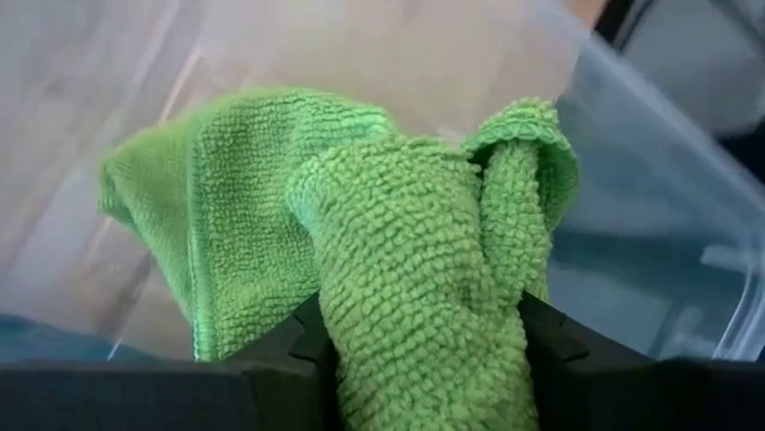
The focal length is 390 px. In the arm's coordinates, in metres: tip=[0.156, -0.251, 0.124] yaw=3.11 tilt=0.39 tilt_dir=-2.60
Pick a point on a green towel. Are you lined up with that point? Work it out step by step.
Green towel: pixel (417, 240)
Spot straight below the gripper: (330, 221)
Offset right in the image ~ -0.015 m (measured parallel to the ground, though from here the point appears right of the landing spot)
Offset up in the image ~ 0.021 m (measured parallel to the ground, though from here the point appears below the landing spot)
Image right, in the arm's axes = (cos(yaw), sin(yaw)) = (cos(3.11), sin(3.11)) = (-1.000, 0.032)
Image up, in the arm's axes = (-sin(yaw), cos(yaw)) = (-0.032, -1.000)
Move = offset right * image right + offset up * image up = -0.015 * (-1.000, 0.032) + 0.021 * (-0.032, -1.000) = (0.014, -0.021) m
Target = tip + move = (0.156, -0.251) + (0.014, -0.021) = (0.170, -0.272) m
Distance to move = sqrt(0.014**2 + (-0.021)**2) = 0.025 m
Lined up (within 0.02 m)? 0.025 >= 0.02, so no
